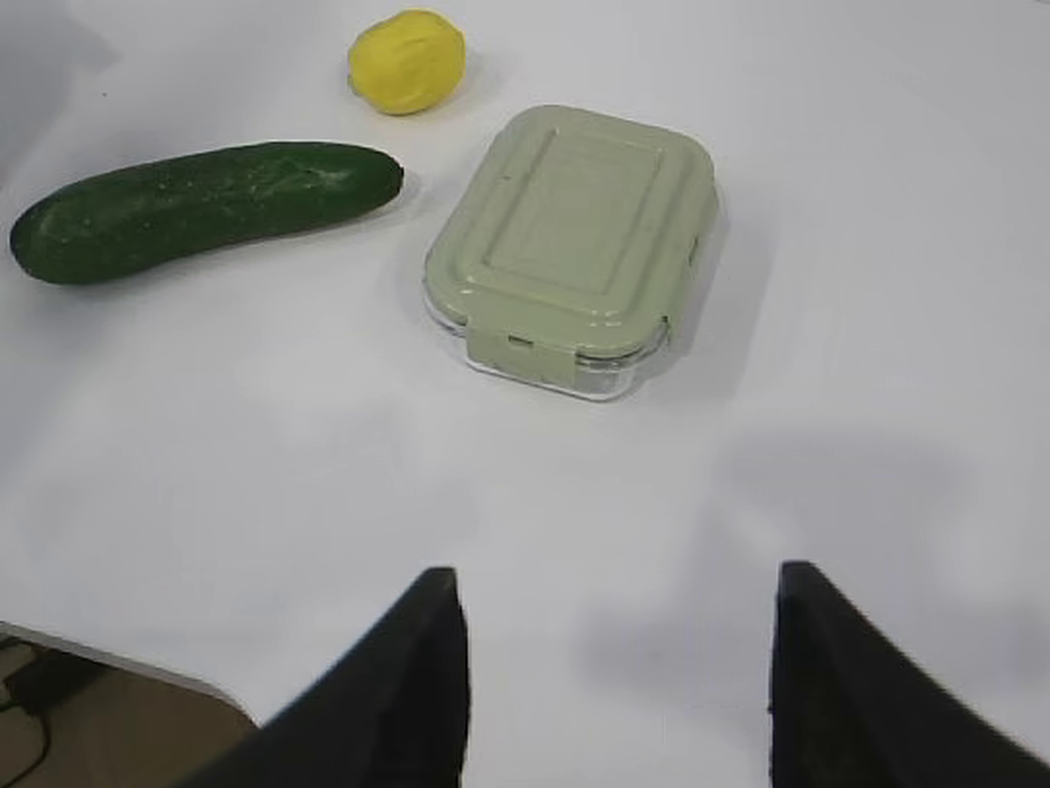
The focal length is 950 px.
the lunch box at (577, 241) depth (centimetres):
39.0
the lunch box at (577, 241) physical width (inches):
4.2
